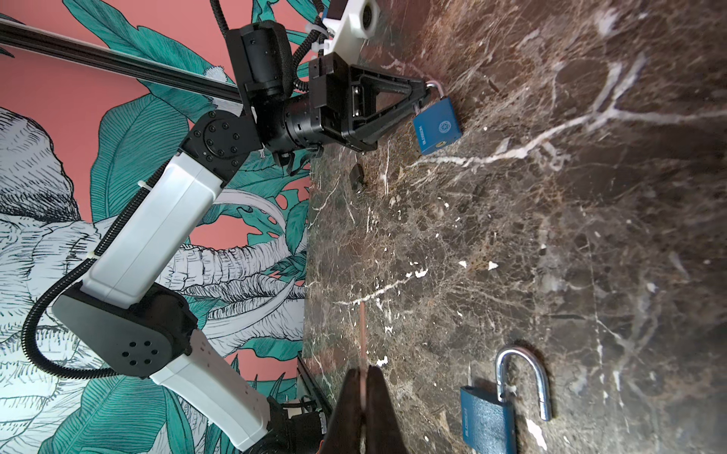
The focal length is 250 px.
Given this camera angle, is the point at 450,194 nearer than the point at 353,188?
Yes

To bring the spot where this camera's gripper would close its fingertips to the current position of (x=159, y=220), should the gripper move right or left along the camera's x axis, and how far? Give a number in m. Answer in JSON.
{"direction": "left", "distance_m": 0.216}

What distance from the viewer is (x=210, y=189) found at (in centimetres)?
28.5

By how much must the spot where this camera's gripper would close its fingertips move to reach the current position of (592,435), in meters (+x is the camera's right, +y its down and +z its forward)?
(0.122, 0.047, 0.038)

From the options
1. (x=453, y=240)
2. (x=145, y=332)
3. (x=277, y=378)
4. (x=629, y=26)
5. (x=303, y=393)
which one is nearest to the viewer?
(x=629, y=26)

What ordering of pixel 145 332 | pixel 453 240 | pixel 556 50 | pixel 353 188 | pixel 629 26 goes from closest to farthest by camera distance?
pixel 629 26 → pixel 556 50 → pixel 453 240 → pixel 145 332 → pixel 353 188

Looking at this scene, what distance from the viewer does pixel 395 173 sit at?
0.330 m

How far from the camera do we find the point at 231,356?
71.5 centimetres

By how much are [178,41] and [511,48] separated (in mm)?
769

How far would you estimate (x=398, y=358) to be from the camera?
11.62 inches

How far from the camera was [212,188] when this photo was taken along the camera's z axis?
28.5cm

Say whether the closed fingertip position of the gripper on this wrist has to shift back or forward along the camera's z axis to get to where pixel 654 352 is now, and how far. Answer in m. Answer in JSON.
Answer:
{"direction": "forward", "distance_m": 0.020}

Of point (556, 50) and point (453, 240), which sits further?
point (453, 240)

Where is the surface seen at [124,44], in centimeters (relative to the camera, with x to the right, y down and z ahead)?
(-58.3, -44.2, 62.8)

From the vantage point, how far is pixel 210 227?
0.719 metres

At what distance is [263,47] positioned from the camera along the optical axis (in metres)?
0.271

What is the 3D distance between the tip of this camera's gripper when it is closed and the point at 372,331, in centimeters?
27.6

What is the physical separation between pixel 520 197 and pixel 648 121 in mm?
66

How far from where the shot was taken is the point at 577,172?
14.6 centimetres

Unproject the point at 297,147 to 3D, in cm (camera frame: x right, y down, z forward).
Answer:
(-7.8, -10.1, 31.4)

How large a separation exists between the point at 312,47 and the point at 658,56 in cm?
28.3

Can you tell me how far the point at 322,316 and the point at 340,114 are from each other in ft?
1.408

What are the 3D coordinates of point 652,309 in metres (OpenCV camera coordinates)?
(0.133, 0.031, 0.116)

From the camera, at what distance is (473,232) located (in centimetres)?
21.1

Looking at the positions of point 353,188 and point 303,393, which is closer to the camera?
point 353,188

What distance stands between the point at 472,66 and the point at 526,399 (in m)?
0.244

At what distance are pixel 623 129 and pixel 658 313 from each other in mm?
84
